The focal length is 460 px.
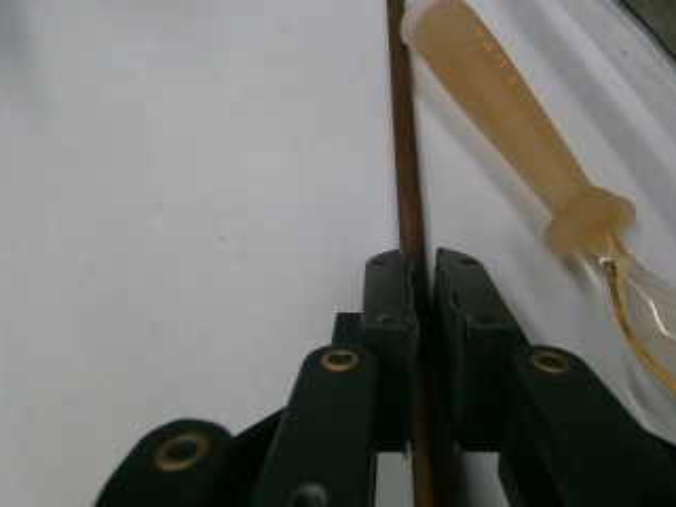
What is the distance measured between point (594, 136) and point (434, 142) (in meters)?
0.043

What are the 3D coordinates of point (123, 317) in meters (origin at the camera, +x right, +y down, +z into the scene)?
(-0.055, 0.017, 0.123)

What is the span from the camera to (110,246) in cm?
13.1

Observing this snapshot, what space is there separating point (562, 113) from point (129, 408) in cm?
13.6

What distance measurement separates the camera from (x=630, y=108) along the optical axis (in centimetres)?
11.9

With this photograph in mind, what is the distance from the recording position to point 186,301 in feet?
0.398

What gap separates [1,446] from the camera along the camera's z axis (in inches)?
4.60

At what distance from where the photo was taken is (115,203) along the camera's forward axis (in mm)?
135

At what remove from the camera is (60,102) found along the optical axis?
15.2 centimetres

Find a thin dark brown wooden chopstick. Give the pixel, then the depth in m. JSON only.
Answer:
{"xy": [406, 159], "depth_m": 0.123}

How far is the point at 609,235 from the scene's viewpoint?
3.88 inches

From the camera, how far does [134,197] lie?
0.135m

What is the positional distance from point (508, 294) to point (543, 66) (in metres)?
0.069

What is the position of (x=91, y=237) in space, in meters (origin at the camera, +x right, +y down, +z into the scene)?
(-0.068, -0.004, 0.133)

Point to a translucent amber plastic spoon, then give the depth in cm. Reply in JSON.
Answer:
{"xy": [560, 199], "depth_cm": 10.5}

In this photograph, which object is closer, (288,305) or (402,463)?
(402,463)

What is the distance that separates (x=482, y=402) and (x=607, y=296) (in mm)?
52

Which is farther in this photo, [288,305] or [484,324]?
[288,305]
